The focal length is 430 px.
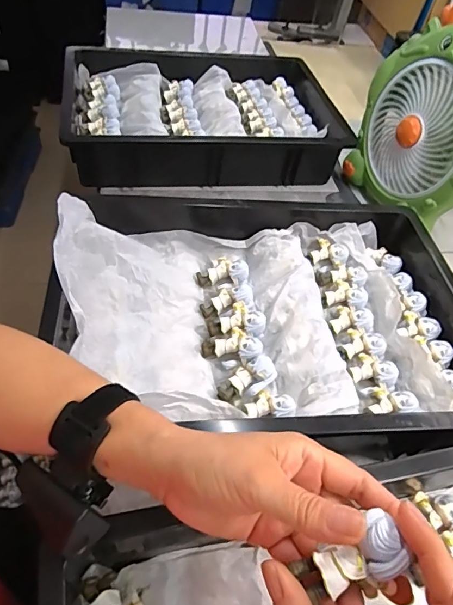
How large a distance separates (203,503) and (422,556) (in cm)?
10.9

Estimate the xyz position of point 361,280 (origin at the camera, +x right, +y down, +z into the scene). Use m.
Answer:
(0.161, -0.027, 0.531)

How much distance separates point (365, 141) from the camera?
697mm

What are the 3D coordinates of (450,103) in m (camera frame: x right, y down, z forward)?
(0.287, -0.257, 0.575)

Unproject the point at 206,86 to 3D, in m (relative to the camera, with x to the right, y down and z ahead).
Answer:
(-0.041, -0.412, 0.829)

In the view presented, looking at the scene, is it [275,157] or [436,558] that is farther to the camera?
[275,157]

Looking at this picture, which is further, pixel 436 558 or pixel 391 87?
pixel 391 87

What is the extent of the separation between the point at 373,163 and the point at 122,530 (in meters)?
0.620

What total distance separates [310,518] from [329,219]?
41.4 centimetres

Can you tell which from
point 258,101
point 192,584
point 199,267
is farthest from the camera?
point 258,101

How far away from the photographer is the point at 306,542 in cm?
24.6

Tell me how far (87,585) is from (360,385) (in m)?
0.301

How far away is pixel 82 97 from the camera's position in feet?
2.700

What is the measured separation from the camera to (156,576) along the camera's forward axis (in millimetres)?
316

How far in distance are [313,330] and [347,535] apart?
10.65 inches

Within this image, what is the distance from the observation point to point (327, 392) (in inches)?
16.57

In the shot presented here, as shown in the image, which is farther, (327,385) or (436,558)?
(327,385)

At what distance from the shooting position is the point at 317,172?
71.3 cm

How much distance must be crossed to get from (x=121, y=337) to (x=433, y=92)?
52.3 centimetres

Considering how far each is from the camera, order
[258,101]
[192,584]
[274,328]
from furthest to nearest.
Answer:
[258,101] > [274,328] > [192,584]

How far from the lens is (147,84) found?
81.9 centimetres

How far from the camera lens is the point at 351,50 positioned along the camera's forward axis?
3.828 feet

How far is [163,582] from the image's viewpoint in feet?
1.029
